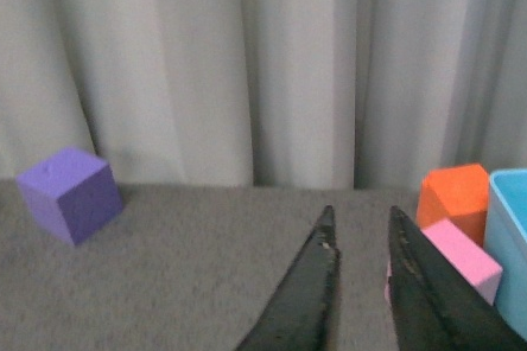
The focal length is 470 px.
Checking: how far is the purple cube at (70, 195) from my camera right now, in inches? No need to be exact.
17 in
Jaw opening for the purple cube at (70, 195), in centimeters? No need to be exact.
9 cm
